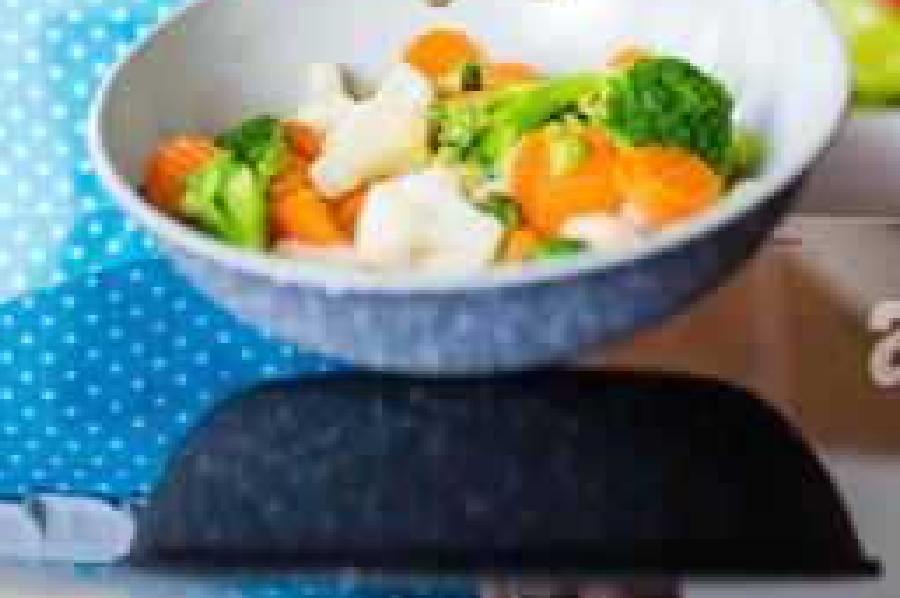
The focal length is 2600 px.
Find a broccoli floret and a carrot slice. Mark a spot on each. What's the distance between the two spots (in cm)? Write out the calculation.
Broccoli floret: at (509, 120), depth ≈ 95.5 cm
Carrot slice: at (562, 190), depth ≈ 90.1 cm
Offset in the image plane ≈ 2.6 cm
Depth offset = 95.5 - 90.1 = 5.4 cm
Distance = sqrt(offset in the image plane^2 + depth offset^2) = sqrt(2.6^2 + 5.4^2) = 6.0 cm
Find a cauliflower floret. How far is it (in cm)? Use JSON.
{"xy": [425, 229], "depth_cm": 87.8}
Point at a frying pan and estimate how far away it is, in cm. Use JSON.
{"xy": [506, 15], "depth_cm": 102.3}
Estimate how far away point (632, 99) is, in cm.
91.8
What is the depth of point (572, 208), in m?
0.892
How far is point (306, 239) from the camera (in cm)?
89.0
